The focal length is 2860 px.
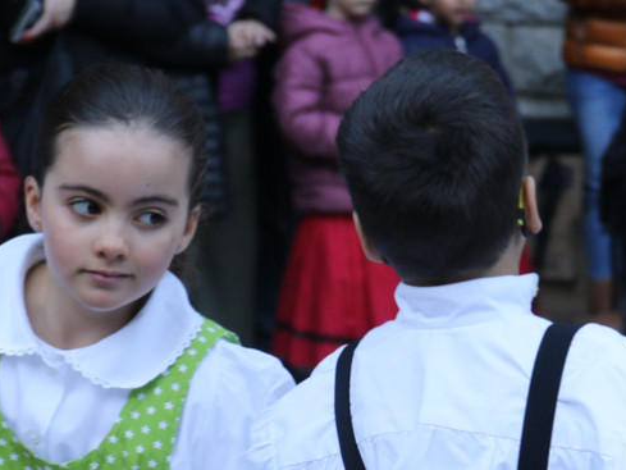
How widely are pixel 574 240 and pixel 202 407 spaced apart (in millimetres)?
6640

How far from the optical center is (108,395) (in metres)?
4.17

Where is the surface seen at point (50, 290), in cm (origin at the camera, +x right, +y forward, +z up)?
(-40, 436, -8)

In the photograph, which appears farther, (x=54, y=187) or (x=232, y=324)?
(x=232, y=324)

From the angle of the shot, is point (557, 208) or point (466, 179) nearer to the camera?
point (466, 179)

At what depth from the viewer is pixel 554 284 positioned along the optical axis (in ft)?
35.1

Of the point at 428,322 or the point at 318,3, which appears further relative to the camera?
the point at 318,3

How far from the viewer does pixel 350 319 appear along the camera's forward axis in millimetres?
8257

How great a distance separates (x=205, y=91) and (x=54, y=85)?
651 millimetres

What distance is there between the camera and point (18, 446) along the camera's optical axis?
4142 millimetres

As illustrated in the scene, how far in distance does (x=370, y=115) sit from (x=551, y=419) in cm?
46

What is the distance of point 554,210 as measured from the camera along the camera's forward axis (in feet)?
35.0

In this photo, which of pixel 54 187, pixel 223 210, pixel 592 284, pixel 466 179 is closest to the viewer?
pixel 466 179

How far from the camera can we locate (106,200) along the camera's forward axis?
4025mm

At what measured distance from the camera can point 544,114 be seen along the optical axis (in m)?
11.2

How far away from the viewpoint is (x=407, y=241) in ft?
11.7

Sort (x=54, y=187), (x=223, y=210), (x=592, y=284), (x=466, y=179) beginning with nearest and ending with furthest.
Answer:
1. (x=466, y=179)
2. (x=54, y=187)
3. (x=223, y=210)
4. (x=592, y=284)

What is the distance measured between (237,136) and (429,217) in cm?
506

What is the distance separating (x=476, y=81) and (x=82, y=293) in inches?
31.4

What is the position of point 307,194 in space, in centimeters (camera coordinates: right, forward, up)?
(-2, 840, 12)

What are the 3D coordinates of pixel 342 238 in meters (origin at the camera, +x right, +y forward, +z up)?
(0.09, 8.30, -0.01)

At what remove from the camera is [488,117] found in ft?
11.4

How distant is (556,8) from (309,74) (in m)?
3.00
